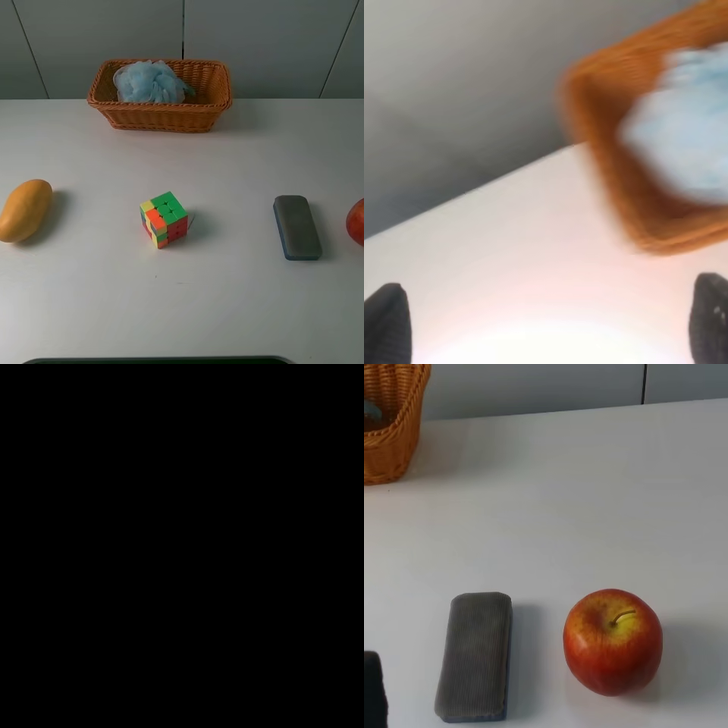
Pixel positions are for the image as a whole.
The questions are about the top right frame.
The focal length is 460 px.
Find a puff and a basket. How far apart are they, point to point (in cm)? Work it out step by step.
Puff: pixel (707, 121), depth ≈ 39.6 cm
Basket: pixel (610, 182), depth ≈ 41.9 cm
Gap in the image plane ≈ 9.4 cm
Depth gap = 41.9 − 39.6 = 2.3 cm
Total distance = √(gap in the image plane² + depth gap²) = √(9.4² + 2.3²) = 9.7 cm
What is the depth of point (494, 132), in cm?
63.5
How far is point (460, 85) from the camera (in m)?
0.530
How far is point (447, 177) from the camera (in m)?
0.693
